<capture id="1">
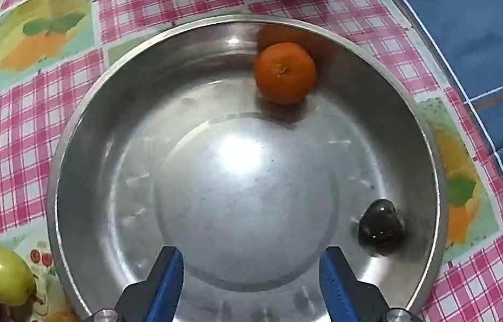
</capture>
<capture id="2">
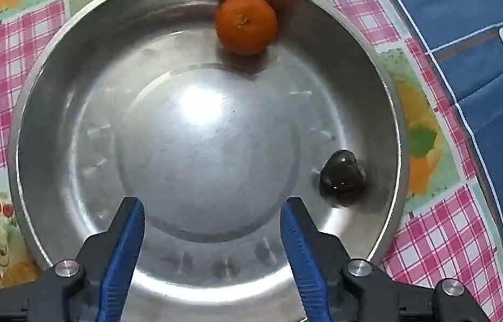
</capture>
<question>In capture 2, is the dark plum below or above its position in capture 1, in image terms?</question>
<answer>above</answer>
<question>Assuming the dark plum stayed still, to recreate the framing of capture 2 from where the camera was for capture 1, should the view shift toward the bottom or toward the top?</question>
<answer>toward the bottom</answer>
